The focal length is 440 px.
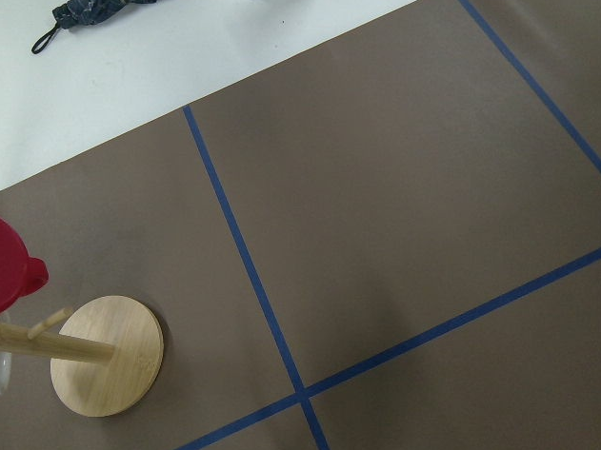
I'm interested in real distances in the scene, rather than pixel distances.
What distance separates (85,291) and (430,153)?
44.0 cm

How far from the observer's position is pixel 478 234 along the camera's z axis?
481 mm

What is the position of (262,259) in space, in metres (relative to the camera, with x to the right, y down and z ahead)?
(-0.044, 0.039, 0.508)

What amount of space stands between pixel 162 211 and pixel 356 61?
319mm

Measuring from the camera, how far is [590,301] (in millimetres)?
440

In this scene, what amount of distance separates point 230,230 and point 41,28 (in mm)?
664

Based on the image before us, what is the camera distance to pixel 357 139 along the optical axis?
0.545 metres

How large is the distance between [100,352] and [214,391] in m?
0.125

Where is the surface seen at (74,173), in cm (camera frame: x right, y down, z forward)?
(-30.0, -6.8, 59.0)

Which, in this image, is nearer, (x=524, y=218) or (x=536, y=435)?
(x=536, y=435)

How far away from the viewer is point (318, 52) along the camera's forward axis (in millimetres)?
603

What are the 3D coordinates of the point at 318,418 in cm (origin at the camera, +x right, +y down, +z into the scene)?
(1.8, 19.2, 43.9)

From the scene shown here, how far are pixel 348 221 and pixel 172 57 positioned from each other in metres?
0.485

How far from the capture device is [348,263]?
49.1 cm

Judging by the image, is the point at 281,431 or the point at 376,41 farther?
the point at 376,41

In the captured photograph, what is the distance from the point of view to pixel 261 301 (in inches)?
19.32

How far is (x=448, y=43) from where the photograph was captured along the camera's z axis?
22.67 inches

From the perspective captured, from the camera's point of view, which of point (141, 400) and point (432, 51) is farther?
point (432, 51)

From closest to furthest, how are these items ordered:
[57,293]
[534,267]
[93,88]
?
[534,267] < [57,293] < [93,88]

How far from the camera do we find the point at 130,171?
0.578 meters

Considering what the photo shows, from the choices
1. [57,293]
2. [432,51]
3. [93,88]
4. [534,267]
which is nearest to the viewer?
[534,267]

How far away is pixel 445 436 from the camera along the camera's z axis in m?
0.417

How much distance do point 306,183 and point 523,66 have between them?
306 millimetres
